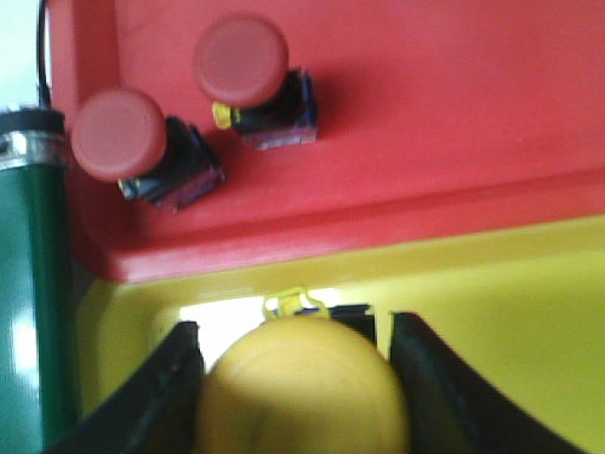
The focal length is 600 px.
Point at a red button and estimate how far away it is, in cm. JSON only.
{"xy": [119, 132], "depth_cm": 23.0}
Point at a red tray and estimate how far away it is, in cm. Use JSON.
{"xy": [496, 66], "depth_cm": 28.6}
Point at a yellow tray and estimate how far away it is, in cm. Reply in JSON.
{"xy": [564, 312], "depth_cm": 25.9}
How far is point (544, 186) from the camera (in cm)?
24.5
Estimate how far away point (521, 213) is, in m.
0.239
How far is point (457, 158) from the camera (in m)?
0.277
